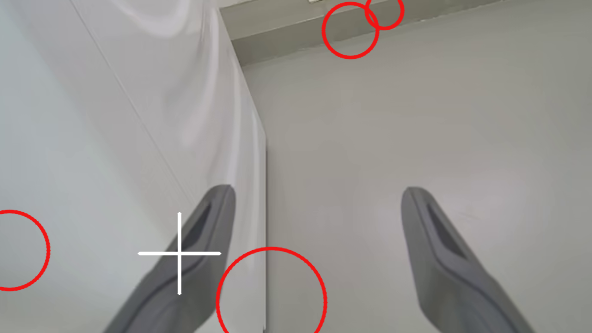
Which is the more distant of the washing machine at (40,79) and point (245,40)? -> point (245,40)
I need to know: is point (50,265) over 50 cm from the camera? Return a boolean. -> false
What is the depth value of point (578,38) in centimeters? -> 79.8 cm
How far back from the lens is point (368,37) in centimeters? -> 102.9 cm
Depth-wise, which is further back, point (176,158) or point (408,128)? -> point (408,128)
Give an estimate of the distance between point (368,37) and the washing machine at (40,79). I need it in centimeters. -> 90.3 cm
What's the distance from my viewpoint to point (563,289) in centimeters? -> 45.5 cm
